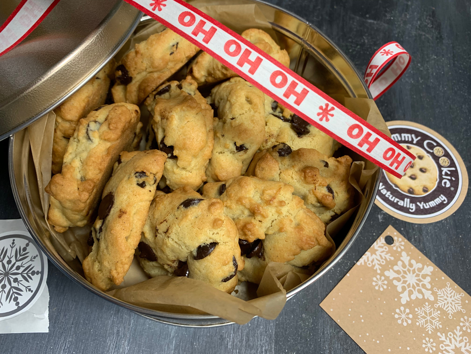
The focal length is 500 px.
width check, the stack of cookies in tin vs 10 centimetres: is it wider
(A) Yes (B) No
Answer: A
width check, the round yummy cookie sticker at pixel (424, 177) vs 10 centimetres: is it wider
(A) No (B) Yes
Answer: A
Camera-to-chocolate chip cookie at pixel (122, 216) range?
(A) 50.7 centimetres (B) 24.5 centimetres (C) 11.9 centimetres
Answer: B
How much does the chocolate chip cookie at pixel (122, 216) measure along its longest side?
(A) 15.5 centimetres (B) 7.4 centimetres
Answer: B
